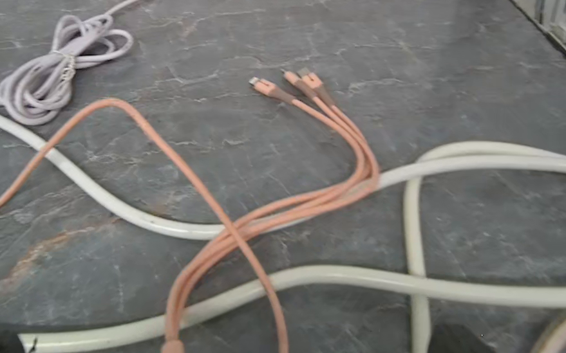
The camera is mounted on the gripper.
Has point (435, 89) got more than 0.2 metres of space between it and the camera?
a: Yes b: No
a: Yes
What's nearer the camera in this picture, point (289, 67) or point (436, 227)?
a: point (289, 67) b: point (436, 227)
b: point (436, 227)
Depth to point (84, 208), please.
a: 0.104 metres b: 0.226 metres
b: 0.226 metres
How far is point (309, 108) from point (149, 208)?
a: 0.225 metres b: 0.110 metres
b: 0.110 metres
